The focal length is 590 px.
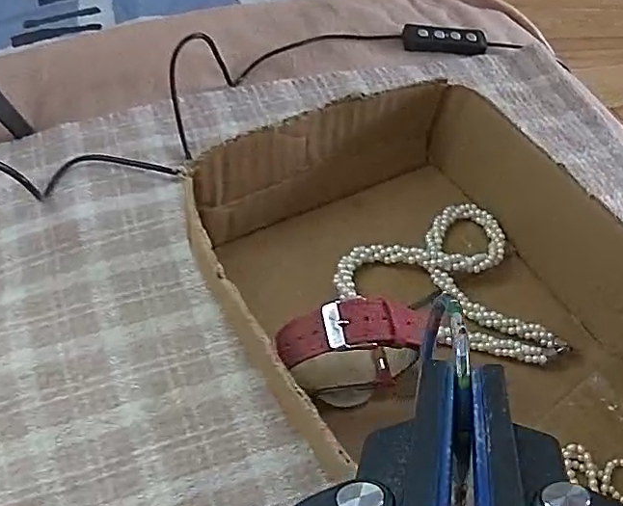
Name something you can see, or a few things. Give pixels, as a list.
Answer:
- thin blue bangle (446, 318)
- cardboard box (253, 287)

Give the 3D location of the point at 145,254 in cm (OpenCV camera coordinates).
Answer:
(-8.7, 0.1, 29.9)

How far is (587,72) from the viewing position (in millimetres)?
1037

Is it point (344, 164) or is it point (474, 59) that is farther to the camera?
point (474, 59)

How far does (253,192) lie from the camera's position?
0.967 feet

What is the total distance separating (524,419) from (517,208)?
116 millimetres

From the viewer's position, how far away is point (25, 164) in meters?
0.33

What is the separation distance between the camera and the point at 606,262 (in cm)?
26.8

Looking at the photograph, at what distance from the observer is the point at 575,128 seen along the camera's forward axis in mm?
393

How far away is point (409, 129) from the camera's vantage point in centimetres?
32.5

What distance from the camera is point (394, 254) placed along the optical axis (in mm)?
296

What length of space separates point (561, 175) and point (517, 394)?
0.11m

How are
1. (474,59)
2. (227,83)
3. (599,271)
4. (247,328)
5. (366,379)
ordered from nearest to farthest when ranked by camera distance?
1. (247,328)
2. (366,379)
3. (599,271)
4. (227,83)
5. (474,59)

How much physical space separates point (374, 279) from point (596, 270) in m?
0.11

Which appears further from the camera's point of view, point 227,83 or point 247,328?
point 227,83

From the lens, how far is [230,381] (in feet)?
0.86

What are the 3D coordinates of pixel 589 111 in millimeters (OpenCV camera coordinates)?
(206, -108, 402)

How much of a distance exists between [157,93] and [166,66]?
30 millimetres
